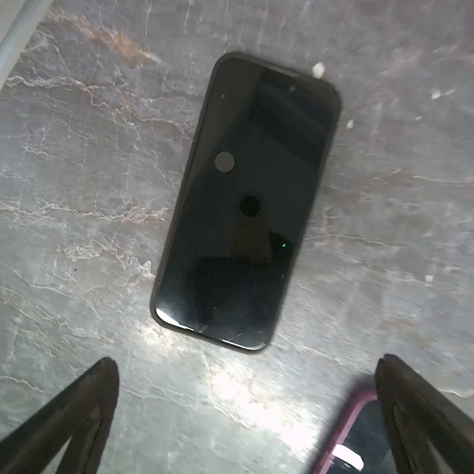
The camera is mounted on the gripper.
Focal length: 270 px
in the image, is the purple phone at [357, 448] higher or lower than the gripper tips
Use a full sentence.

In the image, the purple phone at [357, 448] appears lower than the gripper tips.

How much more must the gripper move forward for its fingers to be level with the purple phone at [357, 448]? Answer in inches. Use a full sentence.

For the fingertips to be even with the purple phone at [357, 448], the arm must advance 1.0 in.

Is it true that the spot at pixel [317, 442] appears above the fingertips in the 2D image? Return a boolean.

False.

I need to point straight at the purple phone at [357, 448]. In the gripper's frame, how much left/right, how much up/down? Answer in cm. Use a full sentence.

To line the gripper up with the purple phone at [357, 448] in its own frame, it should move 6.7 cm to the right and 9.7 cm down.

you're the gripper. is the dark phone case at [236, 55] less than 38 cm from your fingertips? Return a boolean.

True

